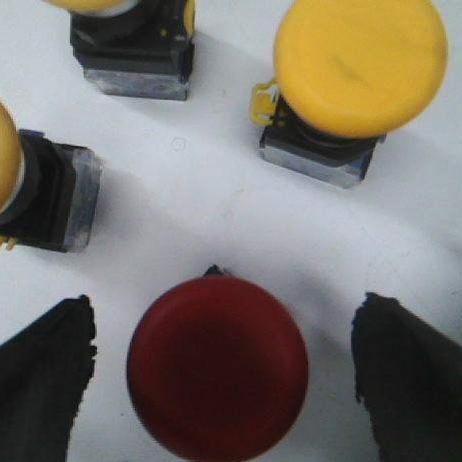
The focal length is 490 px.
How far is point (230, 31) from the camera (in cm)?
19.0
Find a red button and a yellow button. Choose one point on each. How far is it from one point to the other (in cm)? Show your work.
Red button: pixel (219, 364), depth ≈ 10.2 cm
Yellow button: pixel (360, 64), depth ≈ 10.8 cm
Difference across the image ≈ 7.1 cm
Depth difference = 10.8 − 10.2 = 0.6 cm
Straight-line distance = √(difference across the image² + depth difference²) = √(7.1² + 0.6²) = 7.1 cm
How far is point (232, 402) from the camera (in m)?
0.101
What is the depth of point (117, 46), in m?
0.149
